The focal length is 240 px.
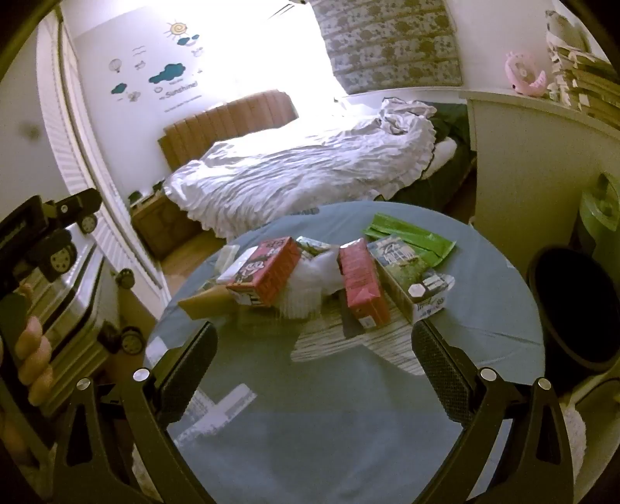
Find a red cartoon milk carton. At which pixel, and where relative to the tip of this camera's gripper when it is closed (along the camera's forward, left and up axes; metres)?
(267, 271), offset (0.121, 0.047, 0.023)

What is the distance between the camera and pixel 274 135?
2.092 m

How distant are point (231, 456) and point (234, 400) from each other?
6.8 centimetres

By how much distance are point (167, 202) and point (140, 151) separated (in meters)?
0.735

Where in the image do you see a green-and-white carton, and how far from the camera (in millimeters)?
(411, 281), 244 millimeters

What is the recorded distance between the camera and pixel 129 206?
1.818 m

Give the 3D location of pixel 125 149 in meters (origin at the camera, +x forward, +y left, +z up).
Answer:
(1.620, 1.808, 1.071)

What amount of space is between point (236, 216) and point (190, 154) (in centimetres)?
156.4

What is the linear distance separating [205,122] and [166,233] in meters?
1.187

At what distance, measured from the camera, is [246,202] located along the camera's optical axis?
972 millimetres

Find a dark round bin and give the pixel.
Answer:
(574,306)

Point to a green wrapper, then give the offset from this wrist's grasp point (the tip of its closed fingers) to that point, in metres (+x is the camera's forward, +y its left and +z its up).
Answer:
(411, 237), offset (0.213, -0.150, 0.070)

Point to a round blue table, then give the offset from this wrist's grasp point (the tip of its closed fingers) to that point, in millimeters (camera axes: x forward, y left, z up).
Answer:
[349,407], offset (66, -34, -105)

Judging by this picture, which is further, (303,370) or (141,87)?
(141,87)

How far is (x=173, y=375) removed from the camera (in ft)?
0.212

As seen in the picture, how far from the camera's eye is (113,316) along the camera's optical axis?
0.435 meters

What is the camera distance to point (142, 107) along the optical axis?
1.565 m

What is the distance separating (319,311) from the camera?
299 mm

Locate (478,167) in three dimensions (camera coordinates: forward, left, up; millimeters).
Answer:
(543, -489, 270)

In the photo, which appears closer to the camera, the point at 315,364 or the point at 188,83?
the point at 315,364

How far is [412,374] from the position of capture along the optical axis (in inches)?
7.96
